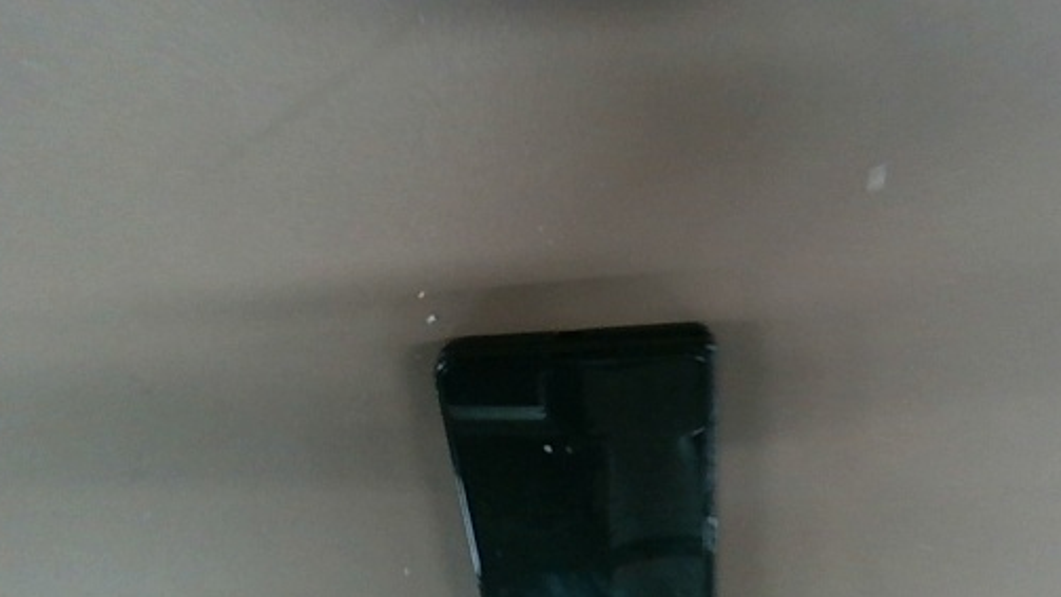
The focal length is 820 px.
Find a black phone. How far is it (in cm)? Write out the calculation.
Pixel: (579, 431)
Edges: (468, 535), (715, 529)
Size in pixels = sqrt((715 - 468)^2 + (535 - 529)^2) = 247 px
Real size: about 7.0 cm
Distance = focal length * real size / size in pixels = 820 * 7.0 / 247 = 23.2 cm
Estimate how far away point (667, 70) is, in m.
0.174
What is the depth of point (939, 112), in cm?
18.1
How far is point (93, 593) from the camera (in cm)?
25.3
